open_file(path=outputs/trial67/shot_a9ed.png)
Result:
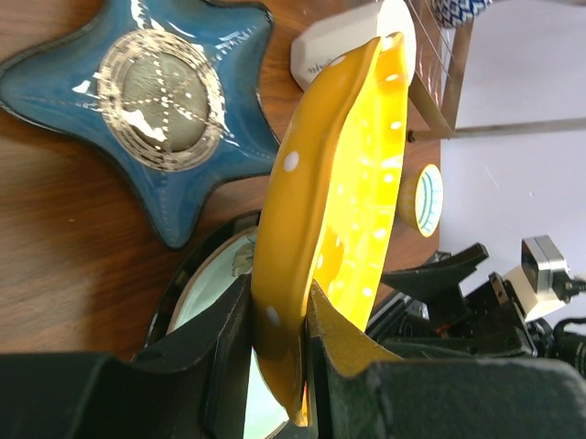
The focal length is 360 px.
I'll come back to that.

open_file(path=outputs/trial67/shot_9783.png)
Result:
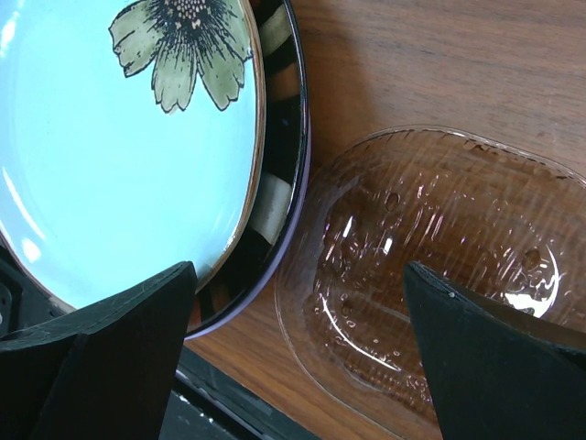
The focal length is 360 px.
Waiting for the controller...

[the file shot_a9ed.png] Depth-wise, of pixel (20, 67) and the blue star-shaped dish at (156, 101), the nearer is pixel (20, 67).
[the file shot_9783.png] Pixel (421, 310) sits 126 millimetres from the camera.
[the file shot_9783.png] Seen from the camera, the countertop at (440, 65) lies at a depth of 162 millimetres.
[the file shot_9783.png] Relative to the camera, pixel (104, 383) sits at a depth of 82 millimetres.
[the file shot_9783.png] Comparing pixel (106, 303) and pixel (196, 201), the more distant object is pixel (196, 201).
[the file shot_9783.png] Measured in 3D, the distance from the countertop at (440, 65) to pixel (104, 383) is 173 millimetres.
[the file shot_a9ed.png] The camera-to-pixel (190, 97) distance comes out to 290 millimetres.
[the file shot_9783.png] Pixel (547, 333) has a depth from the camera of 74 millimetres.
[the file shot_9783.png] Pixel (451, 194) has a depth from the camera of 167 millimetres.
